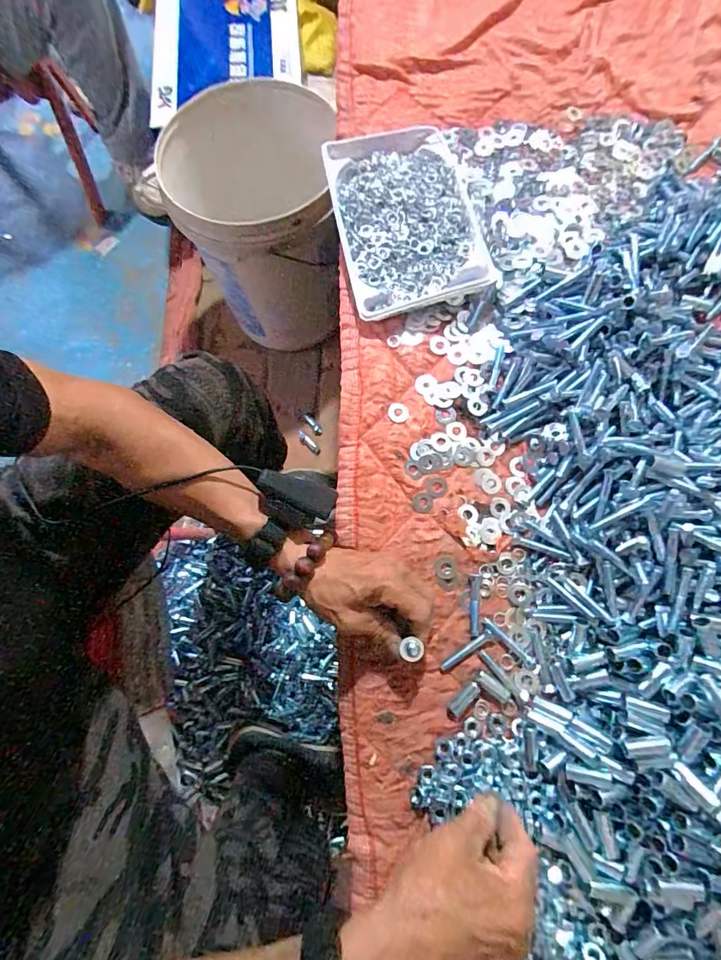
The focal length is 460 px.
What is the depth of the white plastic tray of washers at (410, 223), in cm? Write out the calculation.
Opposite edges: (385, 132), (430, 306)
Actual size: about 21.2 cm
Size in the image = sqrt((430 - 385)^2 + (306 - 132)^2) = 180 px
Depth = focal length * actual size / size in the image = 460 * 21.2 / 180 = 54.2 cm
